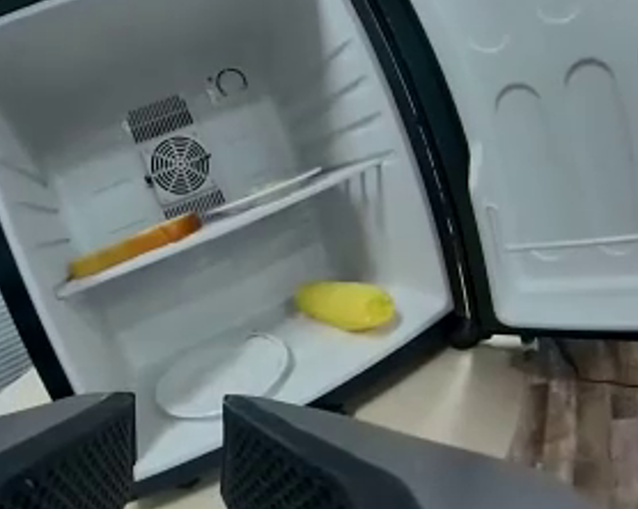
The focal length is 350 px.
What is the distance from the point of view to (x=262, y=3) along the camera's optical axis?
0.347 metres

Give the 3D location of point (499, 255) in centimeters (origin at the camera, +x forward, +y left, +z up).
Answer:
(29.0, -14.5, -0.2)

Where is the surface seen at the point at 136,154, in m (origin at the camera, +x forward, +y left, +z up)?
(0.400, 0.233, 0.134)

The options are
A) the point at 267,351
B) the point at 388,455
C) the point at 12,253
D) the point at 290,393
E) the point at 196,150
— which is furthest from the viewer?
the point at 196,150

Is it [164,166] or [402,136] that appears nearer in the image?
[402,136]

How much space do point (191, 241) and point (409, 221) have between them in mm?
232

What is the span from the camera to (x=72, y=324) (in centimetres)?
24.4

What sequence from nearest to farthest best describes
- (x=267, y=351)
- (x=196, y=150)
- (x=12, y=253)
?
(x=12, y=253) < (x=267, y=351) < (x=196, y=150)

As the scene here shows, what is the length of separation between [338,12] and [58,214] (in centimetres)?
39.3

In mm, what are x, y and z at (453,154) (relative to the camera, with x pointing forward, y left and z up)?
(315, -121, 84)

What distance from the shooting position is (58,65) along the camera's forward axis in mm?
245

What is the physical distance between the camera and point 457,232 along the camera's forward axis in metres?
0.353

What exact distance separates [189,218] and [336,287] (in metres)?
0.186

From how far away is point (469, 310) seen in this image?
1.260 feet

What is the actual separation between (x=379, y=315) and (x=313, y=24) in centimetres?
31.7

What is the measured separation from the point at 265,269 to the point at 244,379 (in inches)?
7.60

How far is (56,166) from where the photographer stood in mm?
337

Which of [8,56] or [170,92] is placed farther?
[170,92]

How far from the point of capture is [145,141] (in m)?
0.404

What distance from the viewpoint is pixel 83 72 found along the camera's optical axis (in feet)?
0.935

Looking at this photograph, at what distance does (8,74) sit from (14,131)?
2.78 inches

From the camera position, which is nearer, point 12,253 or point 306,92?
point 12,253

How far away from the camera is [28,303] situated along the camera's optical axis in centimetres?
19.0
